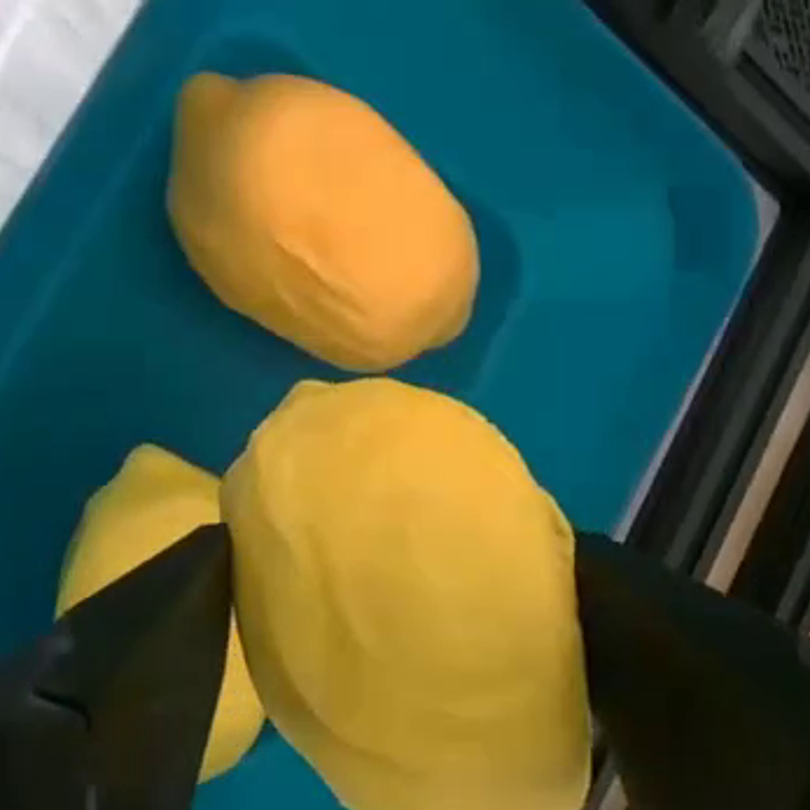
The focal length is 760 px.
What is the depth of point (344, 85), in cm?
18.6
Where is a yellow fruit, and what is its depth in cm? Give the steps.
Position in the image: (400, 594)
Opposite edges: (238, 627), (576, 597)
Span in pixels = √((576 - 238)² + (627 - 597)²) = 339 px
True span ≈ 4.2 cm
Distance = focal length · true span / span in pixels = 760 · 4.2 / 339 = 9.4 cm
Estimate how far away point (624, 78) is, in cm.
15.1
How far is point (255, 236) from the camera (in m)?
0.135
